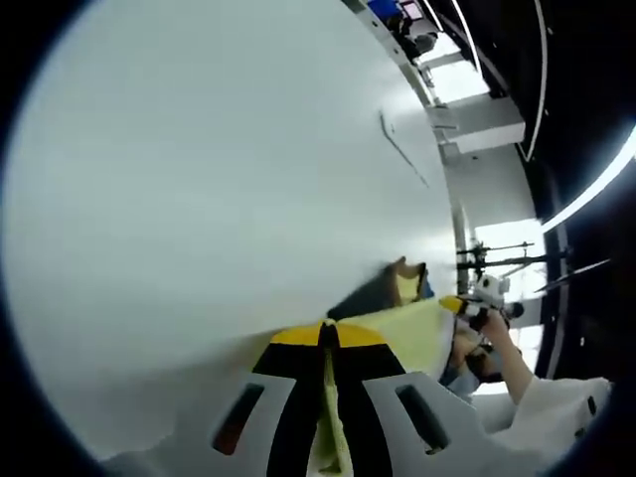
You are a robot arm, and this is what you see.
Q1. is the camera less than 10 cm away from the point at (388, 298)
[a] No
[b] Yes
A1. a

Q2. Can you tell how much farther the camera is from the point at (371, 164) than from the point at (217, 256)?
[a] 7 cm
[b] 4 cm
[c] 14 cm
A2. c

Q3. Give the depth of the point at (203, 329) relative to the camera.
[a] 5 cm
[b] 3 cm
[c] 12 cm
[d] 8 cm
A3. d

